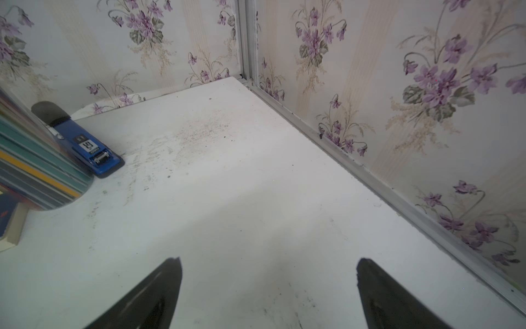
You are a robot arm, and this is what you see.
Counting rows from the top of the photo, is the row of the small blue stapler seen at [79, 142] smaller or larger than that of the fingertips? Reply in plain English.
The row number is smaller for the small blue stapler seen at [79, 142].
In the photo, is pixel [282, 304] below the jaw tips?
Yes.
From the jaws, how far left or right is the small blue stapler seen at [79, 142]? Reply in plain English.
Measured sideways from the fingers, the position of the small blue stapler seen at [79, 142] is 260 millimeters left.
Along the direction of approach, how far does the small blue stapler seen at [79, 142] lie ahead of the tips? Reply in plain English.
Measured along the approach axis, the fingertips are short of the small blue stapler seen at [79, 142] by 177 millimeters.
